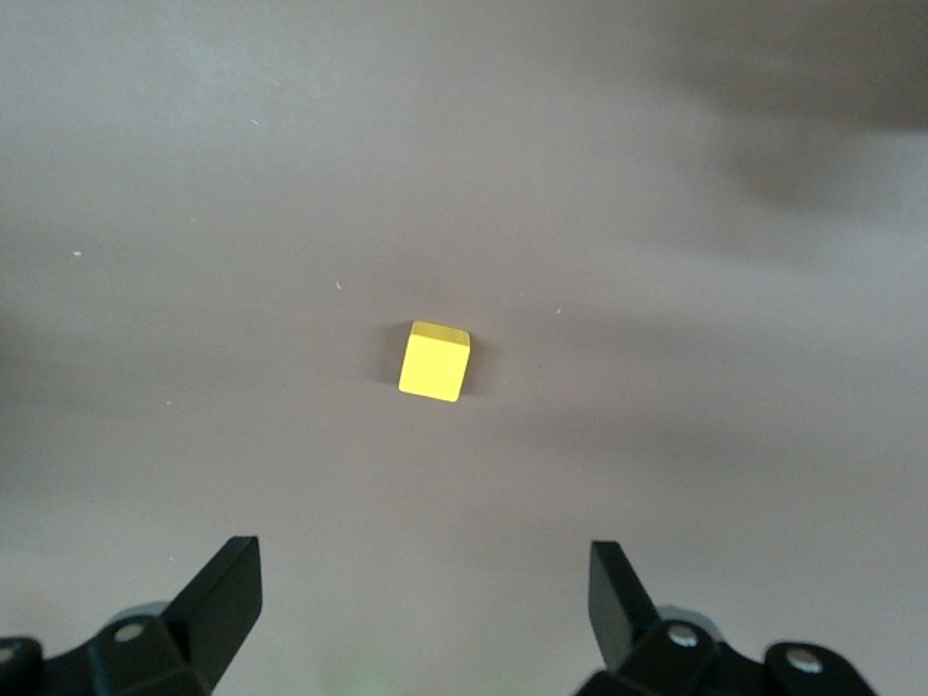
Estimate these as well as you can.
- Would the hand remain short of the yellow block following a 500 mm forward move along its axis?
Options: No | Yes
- No
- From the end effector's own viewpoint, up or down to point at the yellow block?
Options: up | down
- up
